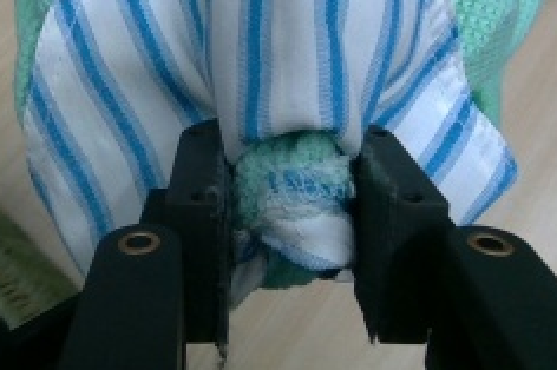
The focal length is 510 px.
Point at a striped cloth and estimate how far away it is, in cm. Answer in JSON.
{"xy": [251, 12], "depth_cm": 8.7}
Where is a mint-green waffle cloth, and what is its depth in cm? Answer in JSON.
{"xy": [508, 5], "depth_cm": 11.4}
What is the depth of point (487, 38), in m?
0.11
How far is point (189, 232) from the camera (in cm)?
7.5
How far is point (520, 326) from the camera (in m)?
0.06
